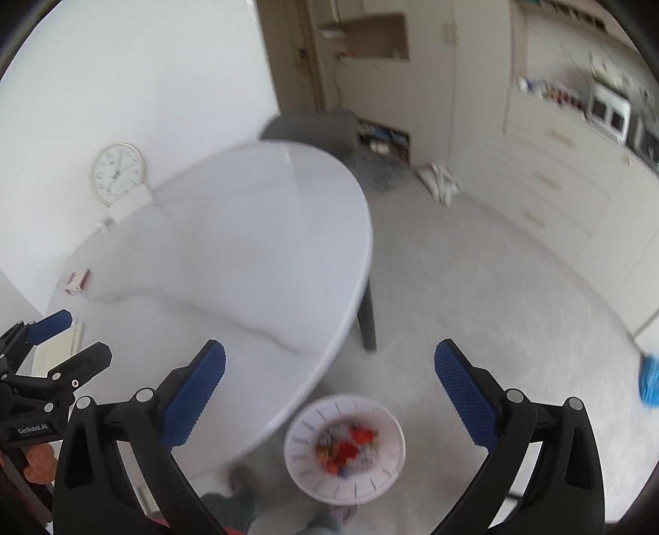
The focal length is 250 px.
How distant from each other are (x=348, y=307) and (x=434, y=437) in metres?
0.83

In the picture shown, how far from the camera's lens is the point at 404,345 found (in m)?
1.08

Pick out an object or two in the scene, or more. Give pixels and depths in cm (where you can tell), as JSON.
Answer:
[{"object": "white slotted bin", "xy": [345, 449], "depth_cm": 54.3}, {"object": "blue bag", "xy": [650, 381]}]

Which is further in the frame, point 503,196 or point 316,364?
point 503,196

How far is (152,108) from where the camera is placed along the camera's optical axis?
64.1 cm

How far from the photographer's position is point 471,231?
58.23 inches

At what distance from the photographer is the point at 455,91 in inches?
48.04

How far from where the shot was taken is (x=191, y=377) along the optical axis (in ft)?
0.27

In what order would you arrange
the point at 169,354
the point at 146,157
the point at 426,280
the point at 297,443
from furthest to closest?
the point at 426,280 > the point at 146,157 > the point at 297,443 > the point at 169,354

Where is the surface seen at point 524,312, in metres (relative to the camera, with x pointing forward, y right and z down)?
(1.057, 1.051, 0.221)

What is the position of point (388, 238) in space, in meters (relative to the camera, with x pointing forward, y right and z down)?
(1.529, 0.367, -0.206)

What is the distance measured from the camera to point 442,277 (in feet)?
4.22

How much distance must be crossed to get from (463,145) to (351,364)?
1619mm

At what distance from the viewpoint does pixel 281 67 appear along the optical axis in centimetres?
212.9

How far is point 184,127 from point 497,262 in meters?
1.76

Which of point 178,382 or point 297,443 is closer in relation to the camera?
point 178,382

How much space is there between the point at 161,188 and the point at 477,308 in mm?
1574

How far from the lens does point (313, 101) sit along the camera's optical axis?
2.57 metres
